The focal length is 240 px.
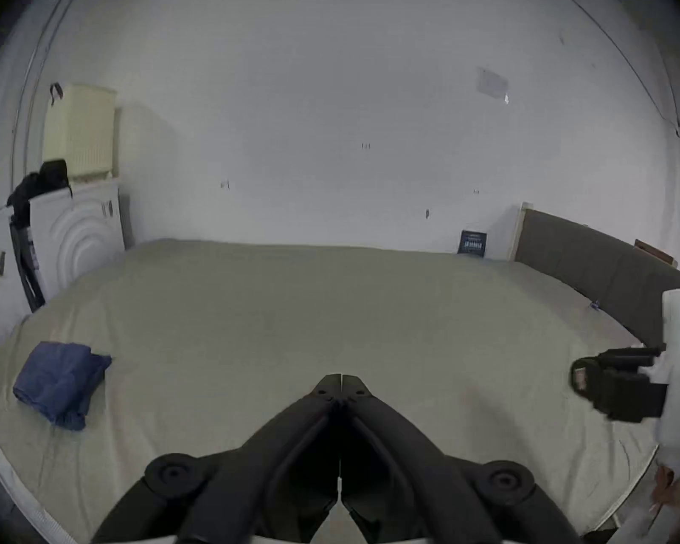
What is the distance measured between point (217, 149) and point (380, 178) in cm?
77.1

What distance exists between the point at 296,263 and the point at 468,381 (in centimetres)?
65.0

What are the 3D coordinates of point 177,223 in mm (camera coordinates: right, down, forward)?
(-830, -250, 1035)

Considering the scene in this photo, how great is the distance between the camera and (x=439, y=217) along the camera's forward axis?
1129 millimetres

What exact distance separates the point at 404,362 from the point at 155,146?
1401 millimetres

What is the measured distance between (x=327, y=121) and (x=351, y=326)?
2.929 ft

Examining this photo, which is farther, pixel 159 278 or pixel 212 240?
pixel 212 240

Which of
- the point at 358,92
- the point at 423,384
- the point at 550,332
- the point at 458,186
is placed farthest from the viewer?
the point at 458,186

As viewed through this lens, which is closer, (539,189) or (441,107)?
(441,107)

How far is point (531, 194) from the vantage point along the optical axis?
3.614ft

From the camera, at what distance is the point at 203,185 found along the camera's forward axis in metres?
0.984

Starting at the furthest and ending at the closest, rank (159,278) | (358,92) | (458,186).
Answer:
1. (458,186)
2. (358,92)
3. (159,278)

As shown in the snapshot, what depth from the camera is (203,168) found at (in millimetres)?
953

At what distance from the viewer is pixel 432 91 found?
0.887 meters

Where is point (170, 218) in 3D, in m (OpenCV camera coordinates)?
(-0.873, -0.276, 1.022)

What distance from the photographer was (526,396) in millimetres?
307

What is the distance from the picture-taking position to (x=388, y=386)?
1.145 feet

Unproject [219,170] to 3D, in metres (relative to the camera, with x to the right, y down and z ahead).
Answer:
(-0.558, -0.474, 0.966)

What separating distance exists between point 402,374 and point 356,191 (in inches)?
34.31

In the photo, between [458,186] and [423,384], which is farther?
[458,186]

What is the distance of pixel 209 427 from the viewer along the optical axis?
24.5 centimetres

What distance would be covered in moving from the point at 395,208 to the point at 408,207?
0.211ft

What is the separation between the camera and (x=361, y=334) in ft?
1.565
